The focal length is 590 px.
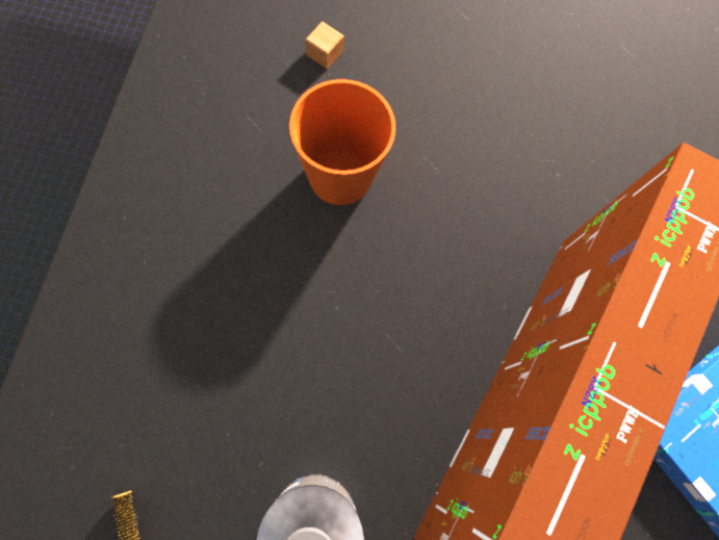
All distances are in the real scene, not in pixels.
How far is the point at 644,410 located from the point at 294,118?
0.324m

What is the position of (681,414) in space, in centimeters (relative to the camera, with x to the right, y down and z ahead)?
(26.6, 12.0, 49.2)

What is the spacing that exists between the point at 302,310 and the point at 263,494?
0.156 m

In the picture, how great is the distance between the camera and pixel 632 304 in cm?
33.8

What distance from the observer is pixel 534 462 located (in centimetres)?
31.3

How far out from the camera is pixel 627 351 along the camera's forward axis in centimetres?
33.0

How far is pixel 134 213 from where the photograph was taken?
1.792ft

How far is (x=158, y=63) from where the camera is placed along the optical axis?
58.9cm

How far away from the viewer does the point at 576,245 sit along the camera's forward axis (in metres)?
0.495

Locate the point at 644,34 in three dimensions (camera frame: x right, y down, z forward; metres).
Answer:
(0.305, -0.252, 0.628)

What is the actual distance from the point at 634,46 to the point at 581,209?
0.665ft

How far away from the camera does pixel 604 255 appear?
0.401 m

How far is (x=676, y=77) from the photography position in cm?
61.6

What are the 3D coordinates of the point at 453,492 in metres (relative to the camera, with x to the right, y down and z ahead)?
(0.069, 0.164, 0.441)

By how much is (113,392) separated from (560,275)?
0.388m

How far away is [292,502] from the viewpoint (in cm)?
36.5

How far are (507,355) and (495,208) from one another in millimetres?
141

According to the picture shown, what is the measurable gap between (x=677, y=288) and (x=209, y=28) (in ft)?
1.638
